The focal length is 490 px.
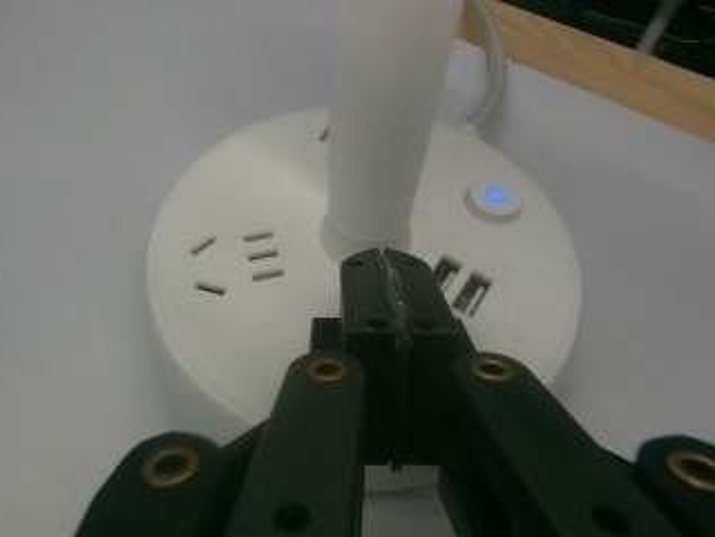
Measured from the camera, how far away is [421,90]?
0.258 ft

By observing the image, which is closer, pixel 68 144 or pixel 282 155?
pixel 282 155

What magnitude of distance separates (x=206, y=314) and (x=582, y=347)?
112 millimetres

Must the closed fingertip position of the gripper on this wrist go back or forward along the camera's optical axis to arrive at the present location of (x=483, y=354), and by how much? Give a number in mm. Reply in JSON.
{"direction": "back", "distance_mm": 37}

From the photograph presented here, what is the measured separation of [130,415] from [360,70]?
4.15 inches

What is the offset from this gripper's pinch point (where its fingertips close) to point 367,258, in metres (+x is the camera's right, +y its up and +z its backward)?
(-0.001, 0.009, 0.010)

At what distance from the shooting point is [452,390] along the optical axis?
0.234 feet

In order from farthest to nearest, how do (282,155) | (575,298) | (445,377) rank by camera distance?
(282,155)
(575,298)
(445,377)

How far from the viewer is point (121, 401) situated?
129 millimetres

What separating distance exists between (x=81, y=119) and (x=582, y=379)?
208 mm

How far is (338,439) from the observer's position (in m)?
0.057

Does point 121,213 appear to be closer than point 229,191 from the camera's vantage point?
No

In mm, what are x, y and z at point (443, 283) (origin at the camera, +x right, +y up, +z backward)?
(22, -4, -126)

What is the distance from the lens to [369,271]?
3.75 inches

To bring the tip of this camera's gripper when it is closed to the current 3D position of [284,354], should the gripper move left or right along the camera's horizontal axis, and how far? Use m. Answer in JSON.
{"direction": "left", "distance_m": 0.019}

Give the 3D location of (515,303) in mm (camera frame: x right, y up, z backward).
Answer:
(39, -9, -122)

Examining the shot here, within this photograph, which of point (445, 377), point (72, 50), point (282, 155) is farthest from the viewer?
point (72, 50)

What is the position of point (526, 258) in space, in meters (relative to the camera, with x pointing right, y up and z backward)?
(0.044, 0.003, -0.131)

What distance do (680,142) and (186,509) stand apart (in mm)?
246

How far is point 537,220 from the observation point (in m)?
0.140

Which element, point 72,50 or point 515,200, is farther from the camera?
point 72,50

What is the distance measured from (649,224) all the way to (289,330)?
0.485ft

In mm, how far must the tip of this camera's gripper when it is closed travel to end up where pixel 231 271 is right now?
36

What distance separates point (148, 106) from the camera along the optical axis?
202 millimetres

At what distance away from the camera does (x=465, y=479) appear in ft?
0.230

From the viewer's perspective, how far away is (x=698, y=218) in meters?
0.191

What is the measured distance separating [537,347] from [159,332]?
0.088 metres
